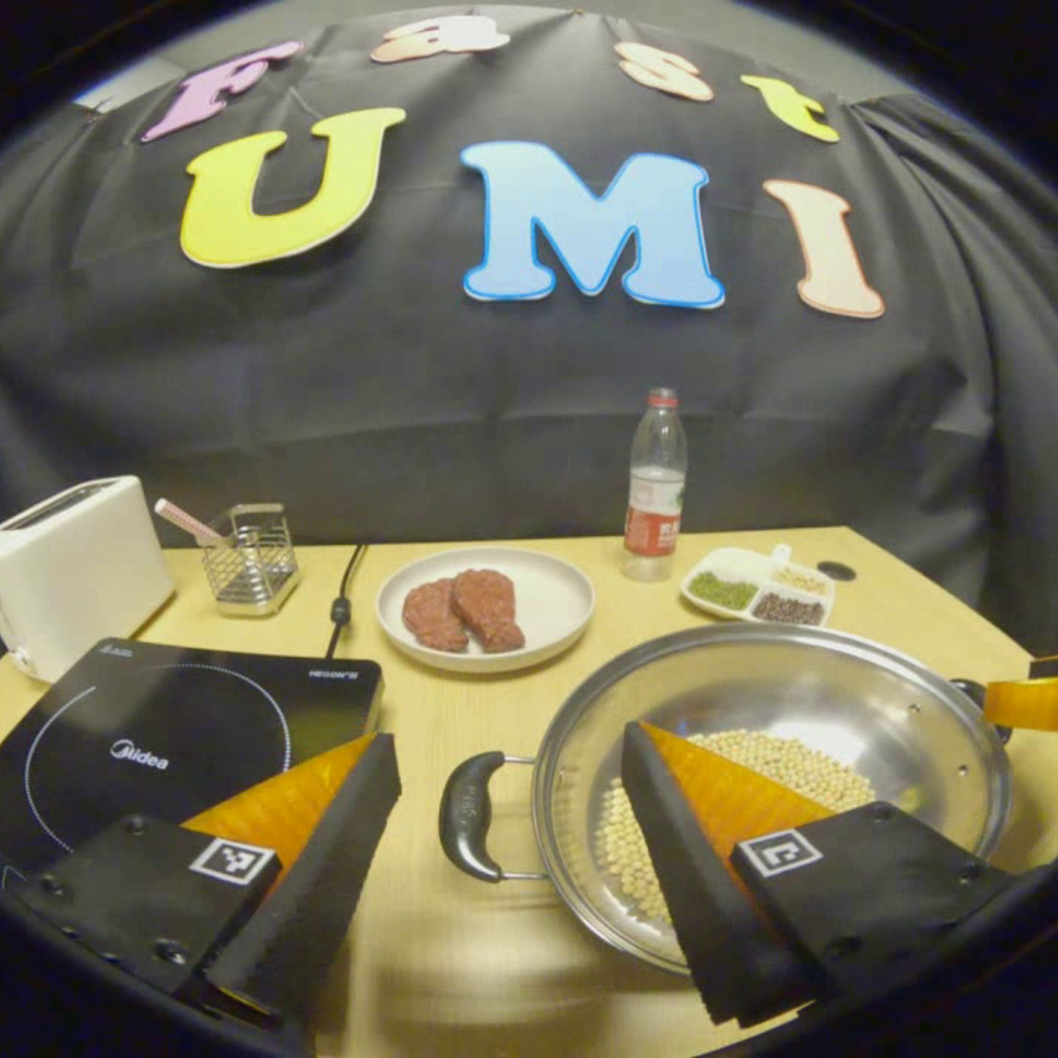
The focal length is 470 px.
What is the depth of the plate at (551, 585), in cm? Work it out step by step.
Actual size ≈ 21.7 cm
Edge pixels: (376, 609), (592, 609)
Size in pixels = 592 - 376 = 216 px
Depth = focal length × actual size / size in pixels = 470 × 21.7 / 216 = 47.2 cm
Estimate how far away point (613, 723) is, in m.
0.252
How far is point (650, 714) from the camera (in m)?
0.269
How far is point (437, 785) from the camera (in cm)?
27.2
